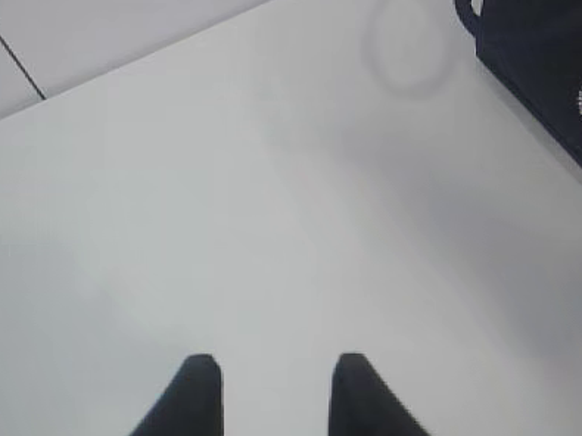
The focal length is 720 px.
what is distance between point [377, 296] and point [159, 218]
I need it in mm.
about 211 millimetres

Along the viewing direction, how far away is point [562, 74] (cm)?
about 53.1 centimetres

